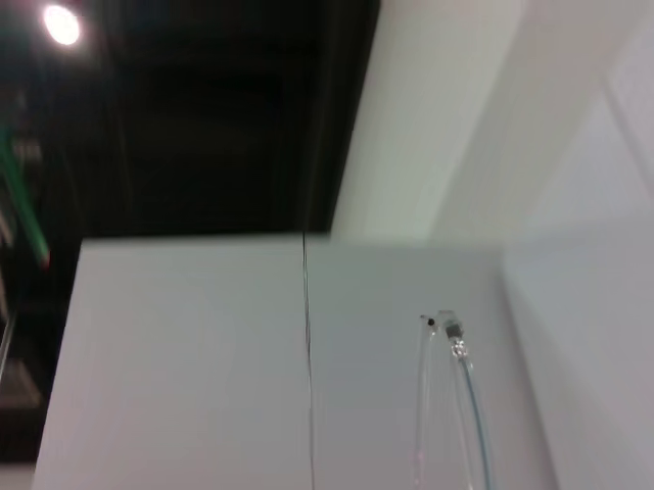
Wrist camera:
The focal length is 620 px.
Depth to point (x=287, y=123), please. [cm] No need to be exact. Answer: 330 centimeters.
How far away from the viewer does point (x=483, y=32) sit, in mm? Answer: Point (x=483, y=32) sits about 1324 millimeters away.
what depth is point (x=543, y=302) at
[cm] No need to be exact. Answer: It's 101 centimeters away.
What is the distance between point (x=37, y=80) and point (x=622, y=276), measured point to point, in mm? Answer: Best guess: 3218 millimeters.
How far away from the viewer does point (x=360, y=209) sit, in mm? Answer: It's about 2420 millimeters away.
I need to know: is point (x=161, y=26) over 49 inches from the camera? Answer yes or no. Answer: yes
